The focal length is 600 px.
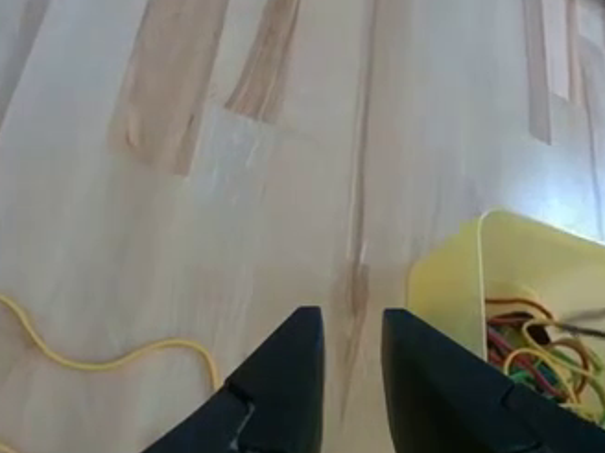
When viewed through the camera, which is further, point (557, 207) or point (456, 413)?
point (557, 207)

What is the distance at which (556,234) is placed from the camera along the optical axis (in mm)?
326

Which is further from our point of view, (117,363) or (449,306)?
(449,306)

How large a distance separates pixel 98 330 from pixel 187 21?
178mm

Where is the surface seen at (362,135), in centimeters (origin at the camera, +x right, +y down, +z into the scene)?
(3.7, -5.6, 36.8)

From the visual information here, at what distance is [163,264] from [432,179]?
18.6cm

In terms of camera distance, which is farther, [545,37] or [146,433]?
[545,37]

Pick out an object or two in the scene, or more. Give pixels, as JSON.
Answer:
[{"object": "yellow band", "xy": [50, 352]}]

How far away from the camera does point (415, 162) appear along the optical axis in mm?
382

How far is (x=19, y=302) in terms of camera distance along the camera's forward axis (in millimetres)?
248

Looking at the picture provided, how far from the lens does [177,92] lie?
0.32 meters

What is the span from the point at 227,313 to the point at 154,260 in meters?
0.04

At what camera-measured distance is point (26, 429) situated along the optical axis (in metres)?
0.23

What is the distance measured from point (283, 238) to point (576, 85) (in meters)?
0.33

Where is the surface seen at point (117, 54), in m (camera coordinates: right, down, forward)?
(-0.094, -0.088, 0.308)

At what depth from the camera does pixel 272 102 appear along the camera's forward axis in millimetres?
345

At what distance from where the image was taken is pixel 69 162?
0.28 m

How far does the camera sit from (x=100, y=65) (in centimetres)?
30.2
